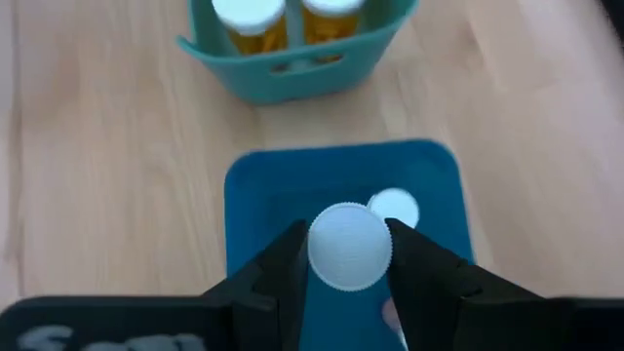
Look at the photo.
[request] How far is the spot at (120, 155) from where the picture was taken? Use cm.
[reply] approx. 24.2 centimeters
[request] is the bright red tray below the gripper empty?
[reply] the tray is actually blue, not red, and it has something in it.
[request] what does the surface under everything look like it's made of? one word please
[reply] wood
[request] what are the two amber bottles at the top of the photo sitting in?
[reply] a teal basket
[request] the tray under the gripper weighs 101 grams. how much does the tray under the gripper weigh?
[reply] 101 grams
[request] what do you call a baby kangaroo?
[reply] a baby kangaroo is called a joey.
